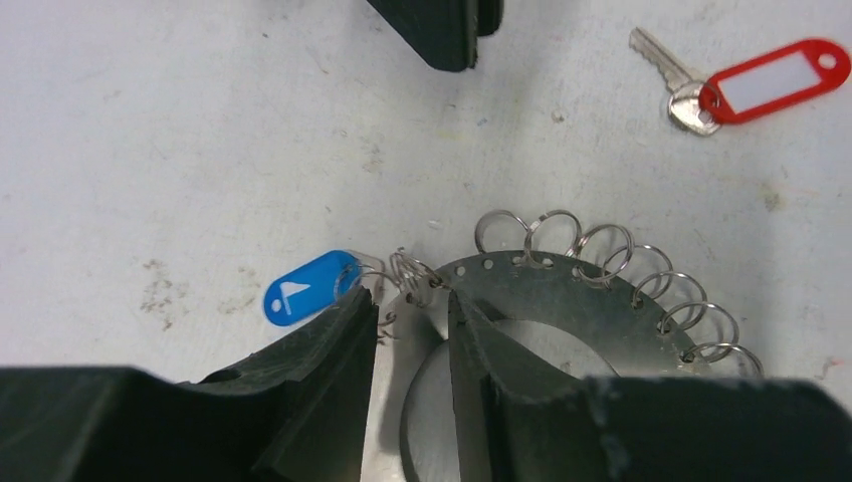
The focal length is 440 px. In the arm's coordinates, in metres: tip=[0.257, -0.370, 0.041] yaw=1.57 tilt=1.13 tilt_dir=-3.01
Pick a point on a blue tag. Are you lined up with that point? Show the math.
Blue tag: at (299, 293)
Where the gripper would land if lowered straight down: (430, 303)
Error right in the picture: about -0.058 m
Error up in the picture: about 0.005 m
Picture right, in the arm's axes = (cos(yaw), sin(yaw)) = (cos(1.57), sin(1.57)) = (0.001, 1.000)
Picture up, in the arm's axes = (-sin(yaw), cos(yaw)) = (-1.000, 0.001)
Move = error right * picture right + error up * picture up = -0.058 * (0.001, 1.000) + 0.005 * (-1.000, 0.001) = (-0.005, -0.058) m
New position = tip + move = (0.257, -0.370) + (-0.005, -0.058) = (0.252, -0.428) m
Distance to move = sqrt((-0.005)^2 + (-0.058)^2) = 0.058 m
Lined up (within 0.02 m)? 0.058 >= 0.02, so no
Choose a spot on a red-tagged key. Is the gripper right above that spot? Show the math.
Red-tagged key: at (797, 72)
Where the gripper would land if lowered straight down: (430, 303)
Error right in the picture: about 0.138 m
Error up in the picture: about 0.080 m
Picture right, in the arm's axes = (cos(yaw), sin(yaw)) = (cos(1.57), sin(1.57)) = (0.001, 1.000)
Picture up, in the arm's axes = (-sin(yaw), cos(yaw)) = (-1.000, 0.001)
Move = error right * picture right + error up * picture up = 0.138 * (0.001, 1.000) + 0.080 * (-1.000, 0.001) = (-0.080, 0.138) m
New position = tip + move = (0.257, -0.370) + (-0.080, 0.138) = (0.177, -0.232) m
Distance to move = sqrt((-0.080)^2 + 0.138^2) = 0.160 m
Lined up (within 0.02 m)? 0.160 >= 0.02, so no
